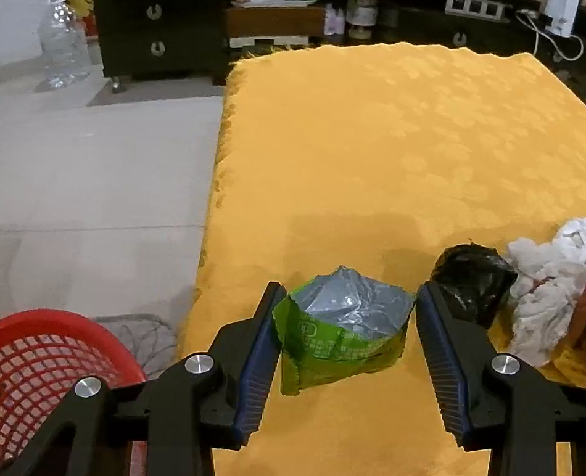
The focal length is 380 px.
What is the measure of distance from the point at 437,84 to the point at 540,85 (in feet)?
0.690

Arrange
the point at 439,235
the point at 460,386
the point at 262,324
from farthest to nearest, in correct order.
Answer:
1. the point at 439,235
2. the point at 262,324
3. the point at 460,386

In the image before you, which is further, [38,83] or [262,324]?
[38,83]

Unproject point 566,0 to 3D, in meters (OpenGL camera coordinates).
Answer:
(1.042, 0.917, -0.981)

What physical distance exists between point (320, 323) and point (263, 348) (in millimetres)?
18

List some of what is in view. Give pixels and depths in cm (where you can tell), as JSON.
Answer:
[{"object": "yellow tablecloth", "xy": [410, 135], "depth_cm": 37.3}, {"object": "crumpled green snack bag", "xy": [342, 333], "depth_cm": 10.3}, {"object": "dark TV cabinet", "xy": [163, 31], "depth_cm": 116.3}, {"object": "red mesh basket", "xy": [16, 382]}]

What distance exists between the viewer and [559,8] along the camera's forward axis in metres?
1.029

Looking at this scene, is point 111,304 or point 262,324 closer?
point 262,324

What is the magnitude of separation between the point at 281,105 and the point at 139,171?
705 mm

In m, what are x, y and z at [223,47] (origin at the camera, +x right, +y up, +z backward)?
(-0.271, 0.678, -1.244)

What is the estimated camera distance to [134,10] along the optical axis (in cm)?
108.5

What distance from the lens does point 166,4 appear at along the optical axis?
1094 mm

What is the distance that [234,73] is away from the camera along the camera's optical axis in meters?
0.484

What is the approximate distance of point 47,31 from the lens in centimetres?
125.8

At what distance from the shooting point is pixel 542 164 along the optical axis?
0.341 meters

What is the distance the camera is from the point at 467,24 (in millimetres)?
1116

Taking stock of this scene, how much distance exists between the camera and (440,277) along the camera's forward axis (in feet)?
0.641

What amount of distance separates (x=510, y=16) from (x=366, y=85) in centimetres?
120.2
